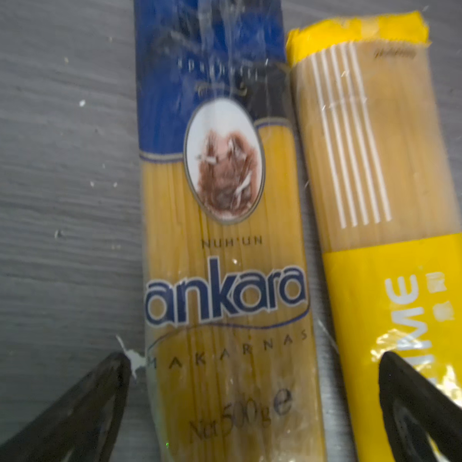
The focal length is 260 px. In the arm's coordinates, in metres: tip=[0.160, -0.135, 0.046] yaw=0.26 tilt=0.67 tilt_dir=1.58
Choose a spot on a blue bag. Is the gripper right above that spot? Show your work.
Blue bag: at (222, 240)
Where the gripper would land: (241, 358)
Gap right in the picture ≈ -0.008 m
Gap up in the picture ≈ 0.047 m
Picture right, in the arm's axes = (cos(yaw), sin(yaw)) = (cos(0.26), sin(0.26)) = (0.966, 0.257)
Picture up, in the arm's axes = (-sin(yaw), cos(yaw)) = (-0.257, 0.966)
Move = gap right × picture right + gap up × picture up = -0.008 × (0.966, 0.257) + 0.047 × (-0.257, 0.966) = (-0.020, 0.043) m
New position = tip + move = (0.160, -0.135) + (-0.020, 0.043) = (0.140, -0.092) m
Distance to move = √((-0.020)² + 0.043²) = 0.047 m
Lined up (within 0.02 m)? 0.047 ≥ 0.02, so no
